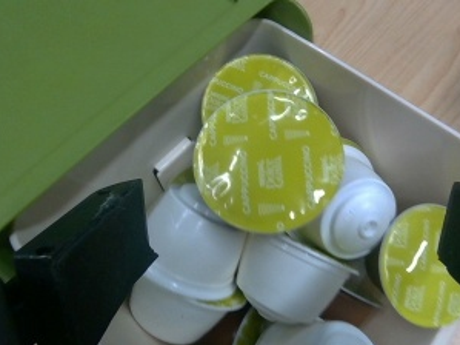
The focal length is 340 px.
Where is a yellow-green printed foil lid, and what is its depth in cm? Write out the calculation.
Location: (268, 159)
Edges: (194, 161), (342, 161)
Apparent size = 342 - 194 = 148 px
Actual size ≈ 5.3 cm
Distance from the camera = focal length * actual size / apparent size = 340 * 5.3 / 148 = 12.2 cm
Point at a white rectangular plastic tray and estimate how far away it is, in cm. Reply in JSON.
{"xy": [422, 157], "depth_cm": 14.4}
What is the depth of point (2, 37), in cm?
13.3
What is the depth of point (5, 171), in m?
0.10
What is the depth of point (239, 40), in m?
0.15
